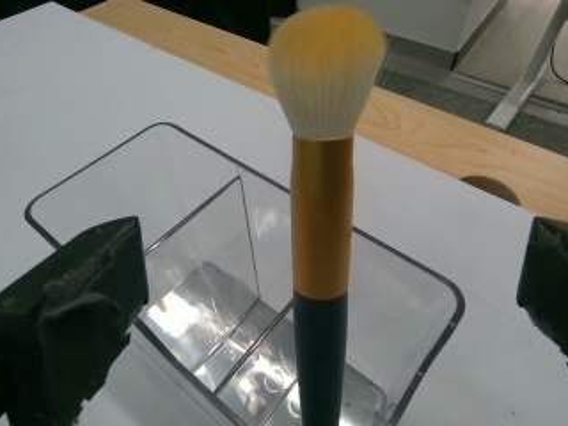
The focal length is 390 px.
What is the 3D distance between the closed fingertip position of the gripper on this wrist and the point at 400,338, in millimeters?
57

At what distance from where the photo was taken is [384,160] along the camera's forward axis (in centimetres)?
28.3

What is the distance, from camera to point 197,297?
0.561 ft

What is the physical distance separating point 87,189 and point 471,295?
7.71 inches

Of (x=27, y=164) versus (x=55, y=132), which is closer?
(x=27, y=164)

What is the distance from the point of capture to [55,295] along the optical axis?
6.1cm

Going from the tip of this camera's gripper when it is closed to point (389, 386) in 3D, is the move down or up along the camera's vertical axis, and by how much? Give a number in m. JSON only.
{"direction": "down", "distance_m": 0.074}

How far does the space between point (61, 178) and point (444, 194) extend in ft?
0.89

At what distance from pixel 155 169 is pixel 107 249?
0.09m

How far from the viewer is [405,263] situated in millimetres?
109

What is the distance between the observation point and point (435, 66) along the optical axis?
1.54m

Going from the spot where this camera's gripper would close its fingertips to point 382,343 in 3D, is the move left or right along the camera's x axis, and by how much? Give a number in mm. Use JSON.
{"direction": "right", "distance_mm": 28}

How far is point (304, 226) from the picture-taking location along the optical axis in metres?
0.10

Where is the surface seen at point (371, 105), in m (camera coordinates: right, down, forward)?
(0.083, -0.101, 0.360)

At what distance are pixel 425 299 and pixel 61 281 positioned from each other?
0.09 meters

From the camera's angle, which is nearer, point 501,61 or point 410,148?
point 410,148

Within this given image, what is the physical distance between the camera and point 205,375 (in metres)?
0.18

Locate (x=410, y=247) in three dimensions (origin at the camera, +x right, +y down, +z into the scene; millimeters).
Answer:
(77, 21, 233)

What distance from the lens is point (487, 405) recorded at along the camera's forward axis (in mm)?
175

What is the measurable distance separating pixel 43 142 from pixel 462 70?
159.5 cm

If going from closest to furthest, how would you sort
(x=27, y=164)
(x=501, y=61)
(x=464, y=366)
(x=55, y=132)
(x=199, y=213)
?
(x=199, y=213) → (x=464, y=366) → (x=27, y=164) → (x=55, y=132) → (x=501, y=61)

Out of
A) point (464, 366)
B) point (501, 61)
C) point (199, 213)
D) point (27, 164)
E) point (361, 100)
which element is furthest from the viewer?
point (501, 61)

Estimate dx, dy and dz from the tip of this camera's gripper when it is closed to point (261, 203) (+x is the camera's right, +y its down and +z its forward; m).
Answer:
(-0.020, -0.010, 0.031)

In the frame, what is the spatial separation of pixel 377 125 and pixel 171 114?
178 millimetres

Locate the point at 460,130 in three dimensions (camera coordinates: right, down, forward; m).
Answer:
(0.155, -0.072, 0.333)

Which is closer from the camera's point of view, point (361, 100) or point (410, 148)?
point (361, 100)

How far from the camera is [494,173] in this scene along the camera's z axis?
299mm
